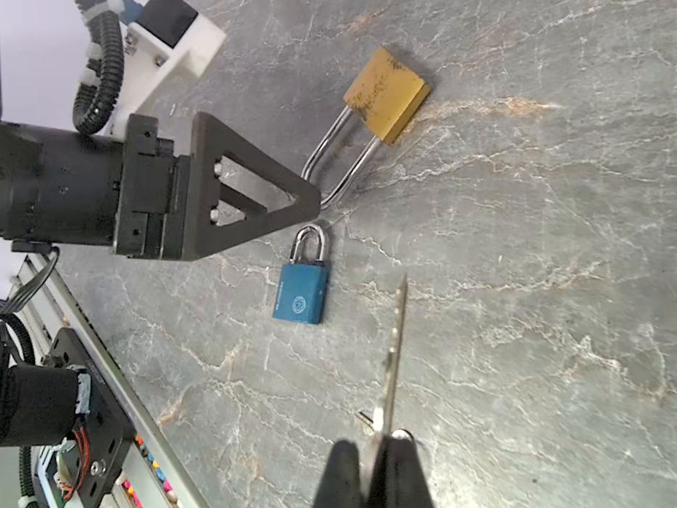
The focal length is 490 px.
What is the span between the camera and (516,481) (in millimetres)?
228

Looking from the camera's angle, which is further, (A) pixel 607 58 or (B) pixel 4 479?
(B) pixel 4 479

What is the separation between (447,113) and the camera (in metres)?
0.294

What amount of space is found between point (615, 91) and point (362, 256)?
16.7 cm

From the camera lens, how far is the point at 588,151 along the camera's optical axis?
23.2 centimetres

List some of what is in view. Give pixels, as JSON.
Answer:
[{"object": "key", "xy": [393, 344]}]

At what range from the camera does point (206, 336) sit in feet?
1.331

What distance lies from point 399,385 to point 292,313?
3.35 inches

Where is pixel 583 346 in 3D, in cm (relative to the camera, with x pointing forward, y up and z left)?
(21.9, -3.7, -11.0)

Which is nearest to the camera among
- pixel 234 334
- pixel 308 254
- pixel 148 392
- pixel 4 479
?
pixel 308 254

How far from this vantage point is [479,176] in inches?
10.62

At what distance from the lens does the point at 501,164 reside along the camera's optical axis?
0.262 meters

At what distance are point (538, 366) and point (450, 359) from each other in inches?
1.80

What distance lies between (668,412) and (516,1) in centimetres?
21.8

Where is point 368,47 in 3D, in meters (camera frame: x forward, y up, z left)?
(0.356, 0.147, -0.024)

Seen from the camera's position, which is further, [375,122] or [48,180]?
[375,122]

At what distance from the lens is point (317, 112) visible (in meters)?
0.378

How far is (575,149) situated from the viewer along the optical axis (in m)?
0.236
